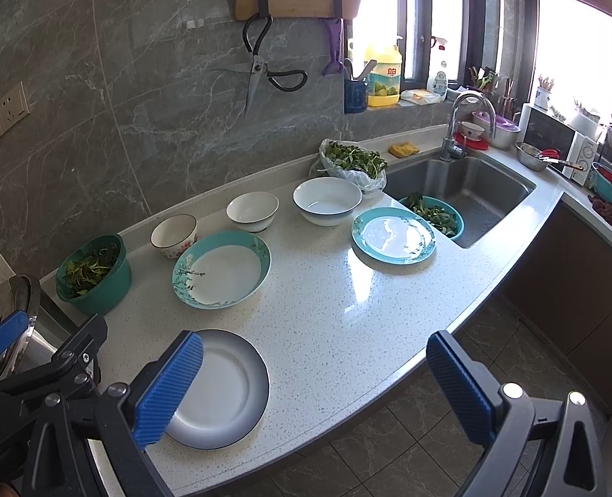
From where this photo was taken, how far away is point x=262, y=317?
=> 45.5 centimeters.
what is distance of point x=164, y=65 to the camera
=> 40.1 centimeters.
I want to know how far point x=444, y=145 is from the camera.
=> 98.8 centimeters.
